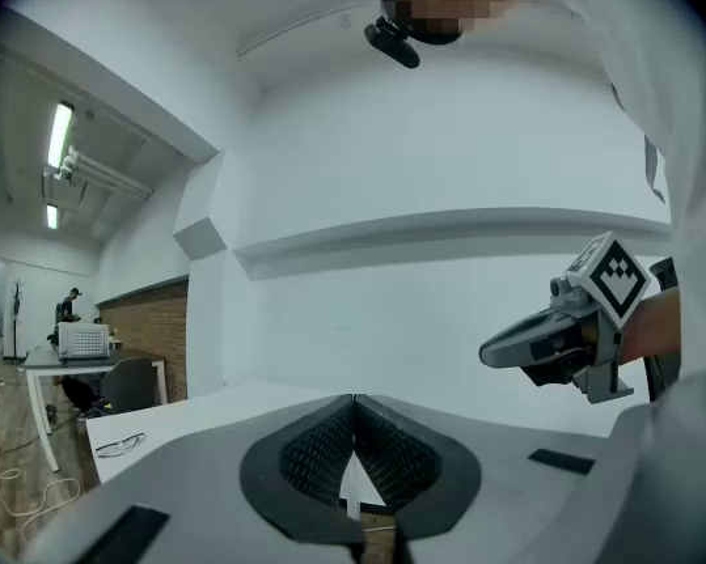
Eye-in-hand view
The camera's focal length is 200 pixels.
The camera's distance to the spot at (469, 352) comes out to 29.5 inches.
From the lens, the spot at (423, 161) is about 33.9 inches away.
The spot at (270, 262) appears at a camera distance of 48.3 inches.
The spot at (367, 251) is at a depth of 40.0 inches.
A straight line from the spot at (367, 251) to the spot at (474, 382) would be 31.3 inches long.
